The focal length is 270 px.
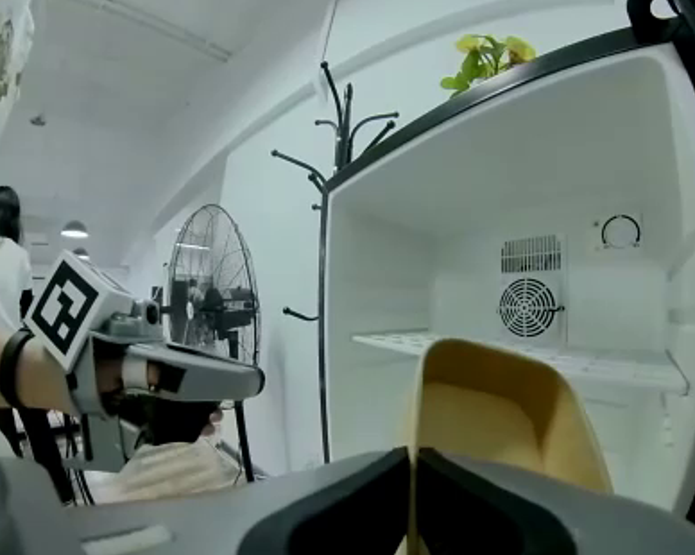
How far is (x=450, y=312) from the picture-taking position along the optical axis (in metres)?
0.420

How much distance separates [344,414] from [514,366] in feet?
0.930

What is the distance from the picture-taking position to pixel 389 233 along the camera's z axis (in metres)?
0.418

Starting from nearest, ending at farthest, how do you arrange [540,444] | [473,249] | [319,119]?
[540,444] → [473,249] → [319,119]

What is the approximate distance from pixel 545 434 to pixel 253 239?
5.119 feet

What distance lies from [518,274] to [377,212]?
0.220 m

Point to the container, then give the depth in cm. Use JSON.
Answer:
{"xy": [495, 409], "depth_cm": 13.7}

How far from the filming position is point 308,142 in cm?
123.7

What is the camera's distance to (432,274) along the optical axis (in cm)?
45.3

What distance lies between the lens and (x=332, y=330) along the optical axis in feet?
1.186

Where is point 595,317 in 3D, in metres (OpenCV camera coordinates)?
(0.282, 0.038, 0.226)

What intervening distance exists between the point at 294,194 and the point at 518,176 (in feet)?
3.709

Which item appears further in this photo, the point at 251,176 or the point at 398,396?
the point at 251,176

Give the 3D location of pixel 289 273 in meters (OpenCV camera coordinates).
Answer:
(-0.257, -0.022, 1.224)

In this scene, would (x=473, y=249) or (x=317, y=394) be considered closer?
(x=473, y=249)

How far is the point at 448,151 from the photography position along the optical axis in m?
0.235

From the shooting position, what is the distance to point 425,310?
44.3 centimetres

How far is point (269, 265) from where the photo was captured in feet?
4.447
